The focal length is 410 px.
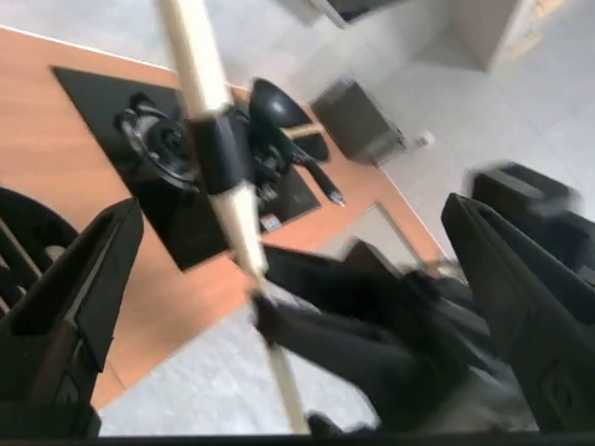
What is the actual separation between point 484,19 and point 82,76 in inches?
51.04

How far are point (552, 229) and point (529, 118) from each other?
178.3 centimetres

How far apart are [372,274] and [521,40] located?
162.9cm

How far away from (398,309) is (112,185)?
555 millimetres

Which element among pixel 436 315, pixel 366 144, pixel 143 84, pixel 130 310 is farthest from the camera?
pixel 366 144

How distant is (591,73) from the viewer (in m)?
1.634

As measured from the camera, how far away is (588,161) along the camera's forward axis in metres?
1.683

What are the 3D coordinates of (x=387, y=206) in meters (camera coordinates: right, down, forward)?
(0.361, -0.069, 1.663)

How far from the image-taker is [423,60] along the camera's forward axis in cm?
181.9

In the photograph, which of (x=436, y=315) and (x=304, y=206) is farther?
(x=304, y=206)

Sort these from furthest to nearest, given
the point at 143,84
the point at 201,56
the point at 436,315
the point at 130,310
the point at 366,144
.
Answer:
the point at 366,144 → the point at 143,84 → the point at 130,310 → the point at 436,315 → the point at 201,56

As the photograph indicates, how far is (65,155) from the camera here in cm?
57.4

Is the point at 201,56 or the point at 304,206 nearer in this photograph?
the point at 201,56

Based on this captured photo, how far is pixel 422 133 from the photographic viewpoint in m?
1.867

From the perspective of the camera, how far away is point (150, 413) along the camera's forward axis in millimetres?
1224

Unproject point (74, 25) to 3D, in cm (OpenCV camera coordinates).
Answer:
(-42.3, -37.7, 72.7)

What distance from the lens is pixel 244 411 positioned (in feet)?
4.736

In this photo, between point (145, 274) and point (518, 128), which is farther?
point (518, 128)

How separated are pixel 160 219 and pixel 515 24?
1.220 m

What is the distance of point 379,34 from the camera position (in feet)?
4.787

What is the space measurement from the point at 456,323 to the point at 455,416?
0.038 meters

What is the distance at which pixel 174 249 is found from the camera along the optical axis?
65.5cm

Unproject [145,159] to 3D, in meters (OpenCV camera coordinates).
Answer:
(-0.281, -0.119, 0.724)
